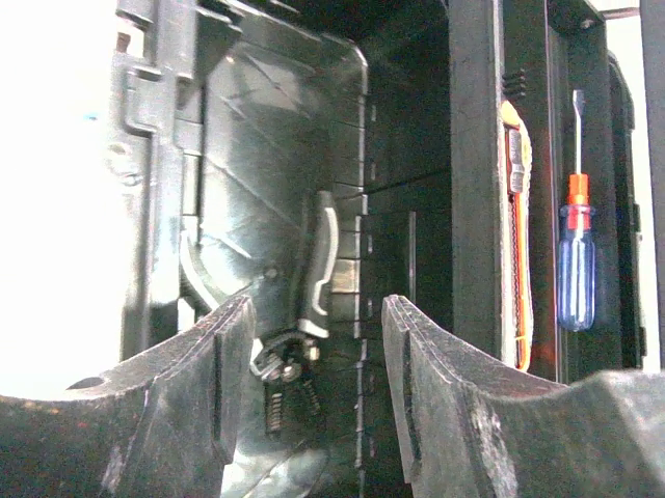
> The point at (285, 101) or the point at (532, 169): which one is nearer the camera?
point at (532, 169)
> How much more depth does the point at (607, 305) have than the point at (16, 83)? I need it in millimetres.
50
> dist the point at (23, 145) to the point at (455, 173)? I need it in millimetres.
222
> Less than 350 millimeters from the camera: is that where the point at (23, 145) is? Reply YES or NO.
YES
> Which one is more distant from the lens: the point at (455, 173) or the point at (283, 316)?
point at (283, 316)
